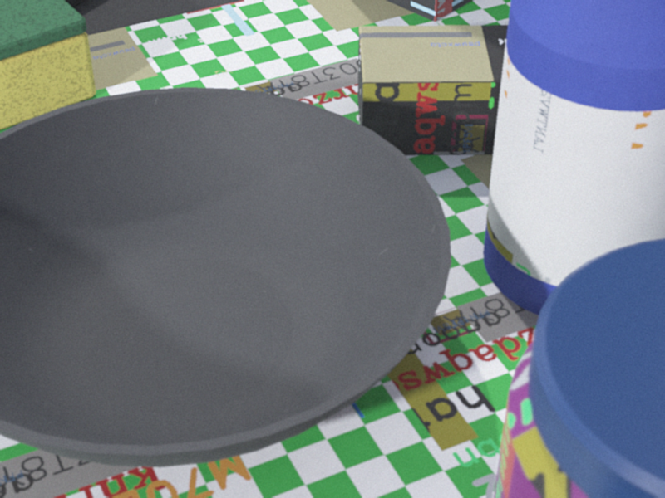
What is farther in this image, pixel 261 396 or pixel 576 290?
pixel 261 396

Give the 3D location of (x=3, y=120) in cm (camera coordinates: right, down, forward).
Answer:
(-12.9, -5.0, 46.7)

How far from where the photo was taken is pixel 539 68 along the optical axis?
339mm

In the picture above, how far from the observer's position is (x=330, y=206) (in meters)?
0.40

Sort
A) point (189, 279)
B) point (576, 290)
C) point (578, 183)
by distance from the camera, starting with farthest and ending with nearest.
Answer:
point (189, 279) > point (578, 183) > point (576, 290)

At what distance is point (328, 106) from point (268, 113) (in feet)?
0.25

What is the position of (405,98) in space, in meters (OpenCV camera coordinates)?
(0.027, -0.056, 0.441)

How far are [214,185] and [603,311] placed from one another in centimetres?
20.5

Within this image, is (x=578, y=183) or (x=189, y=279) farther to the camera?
(x=189, y=279)

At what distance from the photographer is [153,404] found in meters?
0.35

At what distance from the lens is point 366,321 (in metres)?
0.37

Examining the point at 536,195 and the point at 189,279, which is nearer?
the point at 536,195

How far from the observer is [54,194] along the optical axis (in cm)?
40.3

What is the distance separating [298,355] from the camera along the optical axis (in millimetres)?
370

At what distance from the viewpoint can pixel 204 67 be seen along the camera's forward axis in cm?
50.7

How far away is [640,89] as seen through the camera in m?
0.33

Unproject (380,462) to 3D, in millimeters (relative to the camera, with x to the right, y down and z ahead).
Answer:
(14, 62, 343)

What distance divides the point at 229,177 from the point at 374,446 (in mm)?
118

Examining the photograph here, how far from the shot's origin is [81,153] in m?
0.41

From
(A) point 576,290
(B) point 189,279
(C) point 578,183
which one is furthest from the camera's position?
(B) point 189,279

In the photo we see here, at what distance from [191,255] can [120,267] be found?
24 millimetres

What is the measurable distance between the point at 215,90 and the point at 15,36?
94 millimetres

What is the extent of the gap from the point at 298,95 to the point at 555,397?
0.29 meters
